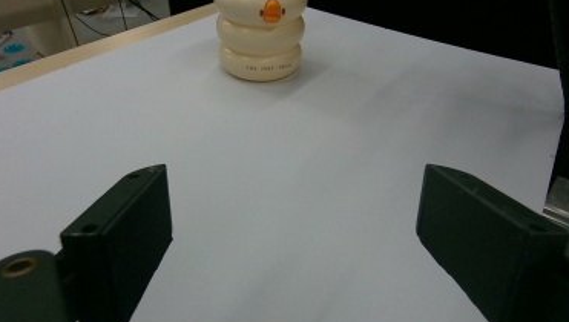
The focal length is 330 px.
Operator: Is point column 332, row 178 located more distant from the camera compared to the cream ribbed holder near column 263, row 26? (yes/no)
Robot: no
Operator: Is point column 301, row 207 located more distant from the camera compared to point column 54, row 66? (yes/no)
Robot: no
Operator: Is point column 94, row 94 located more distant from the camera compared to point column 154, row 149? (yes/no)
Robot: yes
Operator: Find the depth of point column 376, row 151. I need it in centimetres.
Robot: 31.4 cm
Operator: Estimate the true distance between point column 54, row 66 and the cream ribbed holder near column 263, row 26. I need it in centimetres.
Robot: 30.0 cm
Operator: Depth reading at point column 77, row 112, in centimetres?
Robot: 32.9 cm
